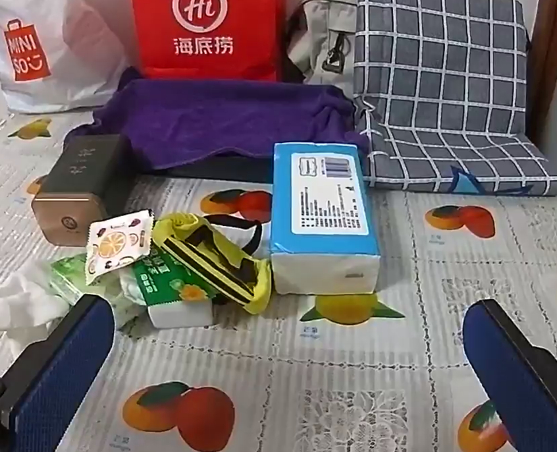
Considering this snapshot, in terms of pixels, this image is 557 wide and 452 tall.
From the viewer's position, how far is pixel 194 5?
1.778ft

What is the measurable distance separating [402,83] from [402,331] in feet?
1.13

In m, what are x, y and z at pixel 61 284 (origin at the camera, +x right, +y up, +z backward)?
(-0.178, -0.052, -0.307)

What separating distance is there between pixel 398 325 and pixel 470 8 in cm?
45.8

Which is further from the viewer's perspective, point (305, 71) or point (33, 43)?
point (305, 71)

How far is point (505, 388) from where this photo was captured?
0.260 feet

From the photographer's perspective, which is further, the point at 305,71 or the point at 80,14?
the point at 305,71

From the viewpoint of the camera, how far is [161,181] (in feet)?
1.58

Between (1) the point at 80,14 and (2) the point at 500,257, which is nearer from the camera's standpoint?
(2) the point at 500,257

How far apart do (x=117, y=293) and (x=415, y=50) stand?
0.47 m

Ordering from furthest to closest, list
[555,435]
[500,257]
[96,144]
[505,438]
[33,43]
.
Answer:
[33,43], [96,144], [500,257], [505,438], [555,435]

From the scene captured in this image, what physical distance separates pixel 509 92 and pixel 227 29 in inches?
16.98

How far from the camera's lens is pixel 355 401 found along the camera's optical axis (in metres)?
0.29

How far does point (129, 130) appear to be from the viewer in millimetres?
563

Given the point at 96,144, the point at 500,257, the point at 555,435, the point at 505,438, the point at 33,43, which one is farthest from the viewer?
the point at 33,43

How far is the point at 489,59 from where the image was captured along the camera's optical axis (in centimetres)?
51.0

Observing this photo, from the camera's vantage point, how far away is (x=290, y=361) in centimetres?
31.3

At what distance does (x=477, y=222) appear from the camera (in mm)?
425

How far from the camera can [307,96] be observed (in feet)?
1.97

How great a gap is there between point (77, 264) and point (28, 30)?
0.41m

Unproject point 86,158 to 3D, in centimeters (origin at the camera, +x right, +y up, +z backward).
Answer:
(-20.7, 6.9, -41.0)

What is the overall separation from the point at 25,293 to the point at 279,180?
25.1 centimetres

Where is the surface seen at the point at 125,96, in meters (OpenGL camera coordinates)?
(-0.238, 0.195, -0.591)
